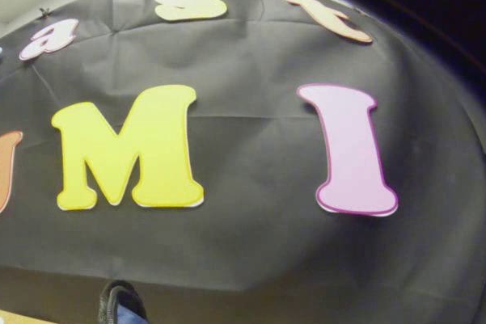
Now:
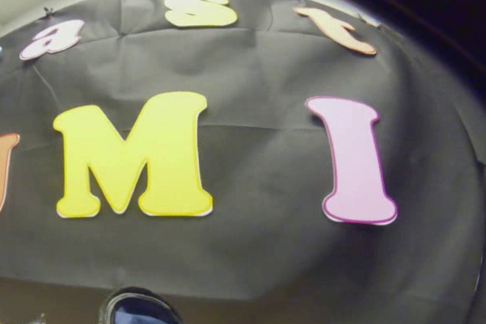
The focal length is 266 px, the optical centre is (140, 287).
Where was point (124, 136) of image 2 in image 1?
[117, 130]
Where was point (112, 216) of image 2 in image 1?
[108, 208]
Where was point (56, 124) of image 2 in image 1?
[54, 121]
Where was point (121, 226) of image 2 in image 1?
[117, 218]
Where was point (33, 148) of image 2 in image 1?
[34, 144]
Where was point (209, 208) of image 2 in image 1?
[200, 199]
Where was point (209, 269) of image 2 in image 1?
[201, 260]
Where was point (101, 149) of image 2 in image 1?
[96, 144]
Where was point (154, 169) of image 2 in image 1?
[146, 162]
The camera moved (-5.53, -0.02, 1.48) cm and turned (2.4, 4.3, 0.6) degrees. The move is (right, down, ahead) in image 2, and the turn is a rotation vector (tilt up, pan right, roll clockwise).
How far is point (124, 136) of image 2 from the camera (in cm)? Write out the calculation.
Match in image 1: (117, 130)
Lens distortion: too large to triangulate
Depth ≈ 48.1 cm
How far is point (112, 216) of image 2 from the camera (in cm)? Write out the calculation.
Match in image 1: (108, 208)
Lens distortion: too large to triangulate
Depth ≈ 54.6 cm
